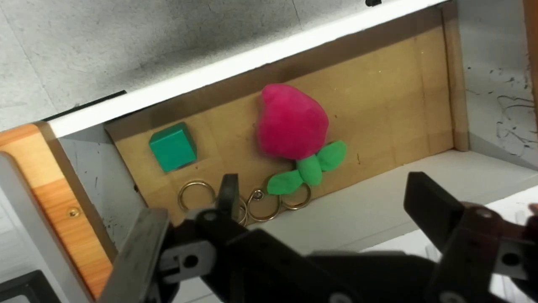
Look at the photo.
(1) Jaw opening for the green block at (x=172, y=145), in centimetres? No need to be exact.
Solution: 4
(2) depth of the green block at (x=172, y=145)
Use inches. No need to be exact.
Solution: 11
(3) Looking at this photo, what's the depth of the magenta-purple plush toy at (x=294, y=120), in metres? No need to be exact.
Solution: 0.27
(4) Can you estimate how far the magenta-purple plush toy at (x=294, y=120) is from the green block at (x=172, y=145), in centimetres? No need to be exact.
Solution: 11
